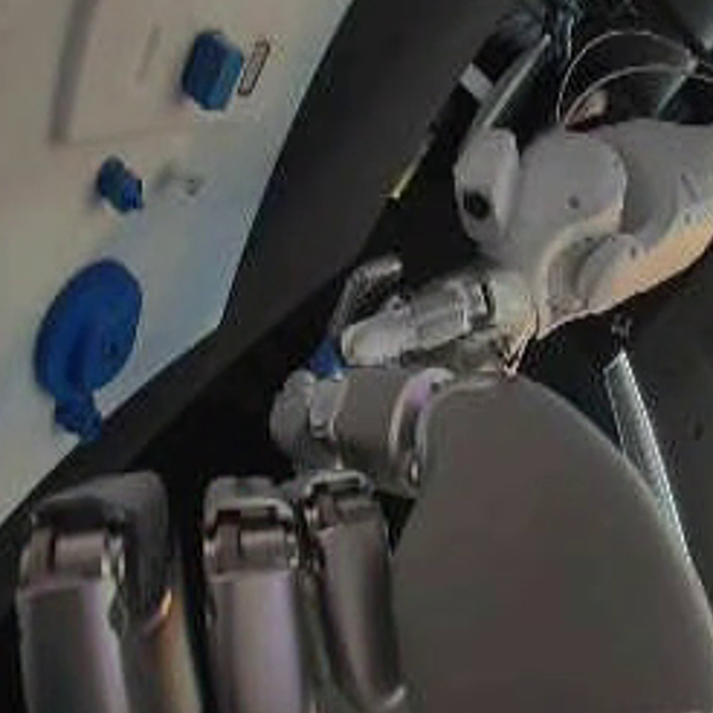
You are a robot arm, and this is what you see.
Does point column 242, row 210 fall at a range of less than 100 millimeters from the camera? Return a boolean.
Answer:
false
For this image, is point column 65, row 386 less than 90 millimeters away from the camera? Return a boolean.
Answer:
false
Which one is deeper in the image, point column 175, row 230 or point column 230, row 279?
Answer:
point column 230, row 279
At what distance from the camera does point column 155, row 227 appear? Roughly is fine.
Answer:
193 millimeters
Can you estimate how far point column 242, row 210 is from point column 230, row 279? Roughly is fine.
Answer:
62 millimeters
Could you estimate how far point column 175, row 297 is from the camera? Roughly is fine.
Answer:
251 millimeters
